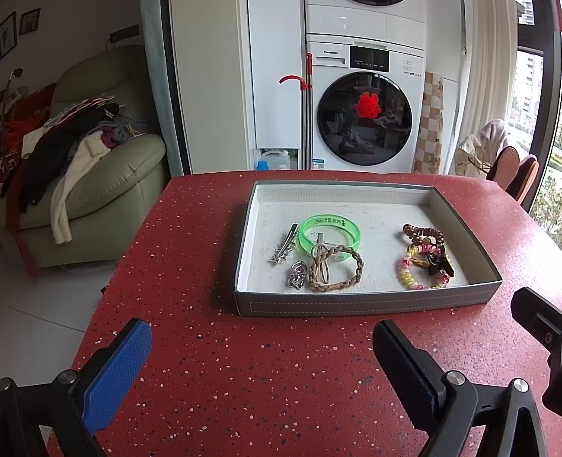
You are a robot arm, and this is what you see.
- red table (x, y): column 259, row 403
- grey tray pixel: column 363, row 304
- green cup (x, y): no green cup in view
- Euclidean distance pixel column 339, row 42 to pixel column 302, row 122 (centimetres): 45
- the green sofa vs pixel column 272, row 79 closest: green sofa
- the silver hair clip at pixel column 284, row 247 distance from viewpoint (centimetres): 31
